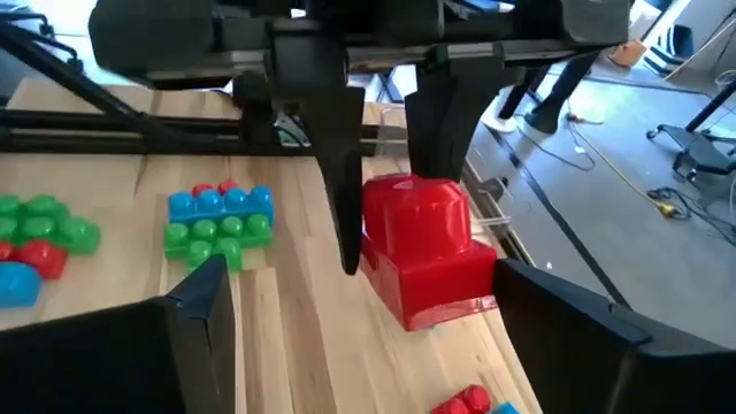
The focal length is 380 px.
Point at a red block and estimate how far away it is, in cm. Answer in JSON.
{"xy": [39, 254], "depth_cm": 38.4}
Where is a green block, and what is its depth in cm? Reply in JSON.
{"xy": [228, 245], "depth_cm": 45.0}
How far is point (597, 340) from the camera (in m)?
0.067
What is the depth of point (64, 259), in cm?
41.3
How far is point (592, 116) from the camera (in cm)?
319.6
